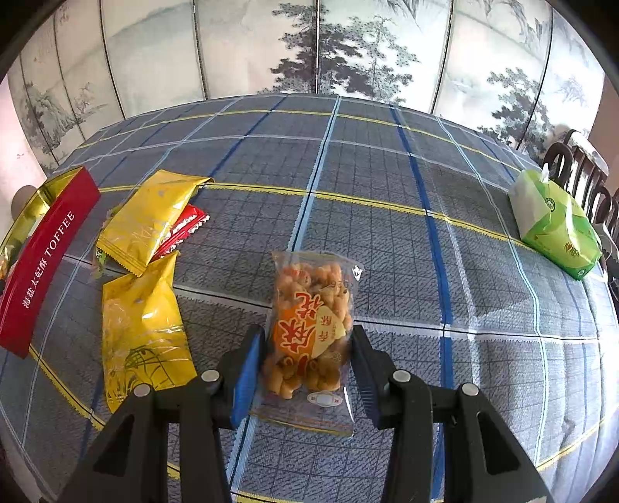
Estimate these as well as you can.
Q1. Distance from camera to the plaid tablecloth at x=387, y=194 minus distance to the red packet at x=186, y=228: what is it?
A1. About 1.4 in

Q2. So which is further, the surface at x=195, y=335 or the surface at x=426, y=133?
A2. The surface at x=426, y=133

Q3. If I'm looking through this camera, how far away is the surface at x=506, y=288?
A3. About 5.5 in

